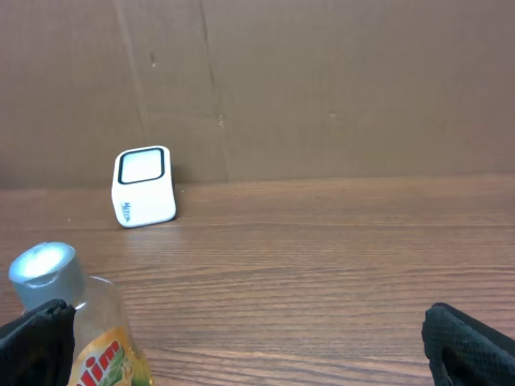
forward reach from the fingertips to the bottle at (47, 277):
6.7 cm
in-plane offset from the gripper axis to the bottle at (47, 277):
left by 10.5 cm; down by 3.9 cm
